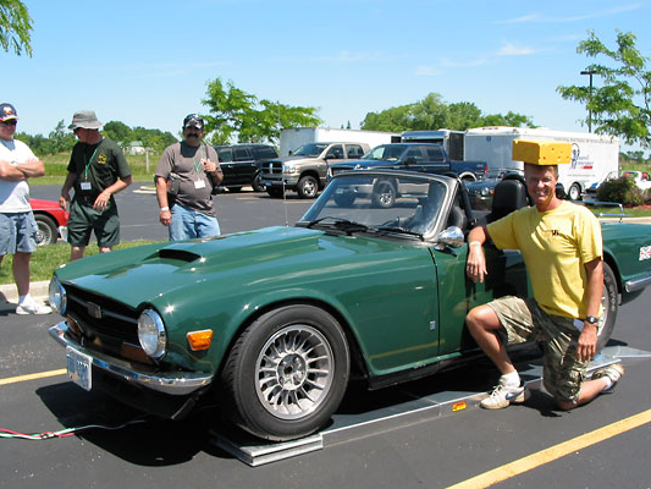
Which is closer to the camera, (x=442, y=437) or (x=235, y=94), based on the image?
(x=442, y=437)

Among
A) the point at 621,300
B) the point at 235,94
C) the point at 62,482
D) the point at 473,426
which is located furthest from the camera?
the point at 235,94

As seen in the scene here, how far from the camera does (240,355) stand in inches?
131

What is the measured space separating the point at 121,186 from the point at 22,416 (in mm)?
2946

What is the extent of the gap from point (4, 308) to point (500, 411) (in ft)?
16.9

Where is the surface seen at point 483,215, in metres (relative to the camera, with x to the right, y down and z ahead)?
(1.29, -0.24, 5.49)

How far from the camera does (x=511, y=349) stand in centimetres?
453

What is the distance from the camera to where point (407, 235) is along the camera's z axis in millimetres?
4415

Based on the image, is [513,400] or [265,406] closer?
[265,406]

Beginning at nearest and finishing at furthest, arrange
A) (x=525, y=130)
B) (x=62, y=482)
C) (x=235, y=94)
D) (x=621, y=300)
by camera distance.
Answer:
(x=62, y=482) < (x=621, y=300) < (x=525, y=130) < (x=235, y=94)

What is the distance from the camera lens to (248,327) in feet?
11.2

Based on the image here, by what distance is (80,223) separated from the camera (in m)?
6.60

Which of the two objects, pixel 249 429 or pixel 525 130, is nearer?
pixel 249 429

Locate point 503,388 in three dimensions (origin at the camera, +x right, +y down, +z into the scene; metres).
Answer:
(1.16, 0.93, 4.33)

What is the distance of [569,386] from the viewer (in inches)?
165

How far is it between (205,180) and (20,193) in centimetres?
173

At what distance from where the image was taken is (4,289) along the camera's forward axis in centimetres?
727

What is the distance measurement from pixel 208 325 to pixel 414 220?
1794mm

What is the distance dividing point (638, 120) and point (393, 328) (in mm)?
20231

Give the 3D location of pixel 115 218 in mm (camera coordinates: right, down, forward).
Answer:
(-2112, -264, 6772)

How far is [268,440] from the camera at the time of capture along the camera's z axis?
142 inches

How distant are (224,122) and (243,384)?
35.1 m

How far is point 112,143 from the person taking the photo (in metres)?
6.71
